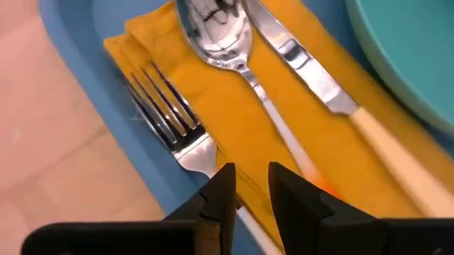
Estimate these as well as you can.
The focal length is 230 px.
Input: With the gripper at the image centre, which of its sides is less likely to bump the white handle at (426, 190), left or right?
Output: left
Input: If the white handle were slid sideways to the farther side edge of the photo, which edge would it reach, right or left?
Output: left
